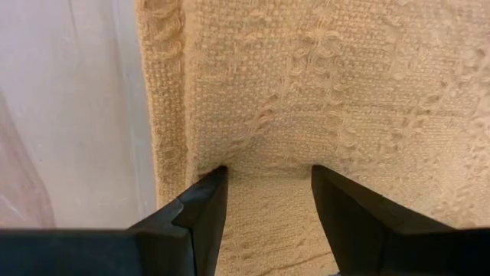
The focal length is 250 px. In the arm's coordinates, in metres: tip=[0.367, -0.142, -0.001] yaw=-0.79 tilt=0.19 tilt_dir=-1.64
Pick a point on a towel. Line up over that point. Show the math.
Towel: pixel (263, 165)
Where the gripper would land: (266, 175)
Offset right in the image ≈ -0.001 m
Offset up in the image ≈ 0.006 m
Image right, in the arm's axes = (cos(yaw), sin(yaw)) = (cos(-0.79), sin(-0.79)) = (0.704, -0.710)
Image up, in the arm's axes = (-sin(yaw), cos(yaw)) = (0.710, 0.704)
Move = offset right * image right + offset up * image up = -0.001 * (0.704, -0.710) + 0.006 * (0.710, 0.704) = (0.004, 0.005) m
Goal = tip + move = (0.367, -0.142) + (0.004, 0.005) = (0.371, -0.137) m
Distance to move = sqrt(0.004^2 + 0.005^2) = 0.006 m
Already lined up (within 0.02 m)? 0.006 < 0.02, so yes
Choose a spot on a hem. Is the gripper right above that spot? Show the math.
Hem: pixel (165, 115)
Where the gripper would land: (266, 175)
Offset right in the image ≈ -0.040 m
Offset up in the image ≈ 0.031 m
Image right, in the arm's axes = (cos(yaw), sin(yaw)) = (cos(-0.79), sin(-0.79)) = (0.704, -0.710)
Image up, in the arm's axes = (-sin(yaw), cos(yaw)) = (0.710, 0.704)
Move = offset right * image right + offset up * image up = -0.040 * (0.704, -0.710) + 0.031 * (0.710, 0.704) = (-0.006, 0.050) m
Goal = tip + move = (0.367, -0.142) + (-0.006, 0.050) = (0.361, -0.092) m
Distance to move = sqrt((-0.006)^2 + 0.050^2) = 0.050 m
Lined up (within 0.02 m)? 0.050 >= 0.02, so no
